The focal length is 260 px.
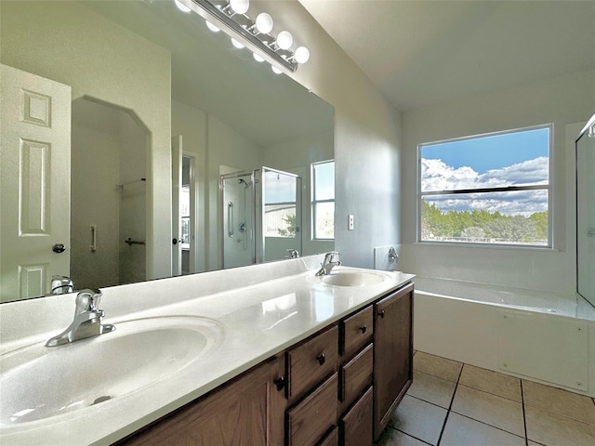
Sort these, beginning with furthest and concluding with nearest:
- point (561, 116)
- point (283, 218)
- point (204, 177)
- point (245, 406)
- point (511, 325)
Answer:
point (561, 116)
point (511, 325)
point (283, 218)
point (204, 177)
point (245, 406)

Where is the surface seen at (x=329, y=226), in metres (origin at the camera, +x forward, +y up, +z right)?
(1.95, -0.02, 0.24)

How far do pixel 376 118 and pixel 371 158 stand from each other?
471 mm

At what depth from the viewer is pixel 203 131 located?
47.4 inches

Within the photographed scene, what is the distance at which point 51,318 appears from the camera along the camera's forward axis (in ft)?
2.46

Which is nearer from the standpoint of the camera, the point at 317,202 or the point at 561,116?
the point at 317,202

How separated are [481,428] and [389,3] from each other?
2.61 m

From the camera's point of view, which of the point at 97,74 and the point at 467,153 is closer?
the point at 97,74

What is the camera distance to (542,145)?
2543mm

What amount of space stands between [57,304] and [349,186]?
1.87 m

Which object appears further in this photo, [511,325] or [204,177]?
[511,325]

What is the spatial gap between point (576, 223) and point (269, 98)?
2863 mm

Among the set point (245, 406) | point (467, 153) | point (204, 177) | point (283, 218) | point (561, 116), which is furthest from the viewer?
point (467, 153)

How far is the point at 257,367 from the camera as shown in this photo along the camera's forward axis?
2.17 ft

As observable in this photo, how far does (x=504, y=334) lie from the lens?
2018 millimetres

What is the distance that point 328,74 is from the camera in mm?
1974

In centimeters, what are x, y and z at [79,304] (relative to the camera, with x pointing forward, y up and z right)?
(72, -22, -60)

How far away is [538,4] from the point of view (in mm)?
1662

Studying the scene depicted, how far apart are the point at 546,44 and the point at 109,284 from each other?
10.4 feet

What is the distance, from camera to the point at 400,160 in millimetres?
3240

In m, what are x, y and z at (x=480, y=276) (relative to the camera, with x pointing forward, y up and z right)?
(2.79, -0.57, 1.94)

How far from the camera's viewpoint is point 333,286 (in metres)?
1.38

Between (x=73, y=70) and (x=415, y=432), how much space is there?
221 centimetres
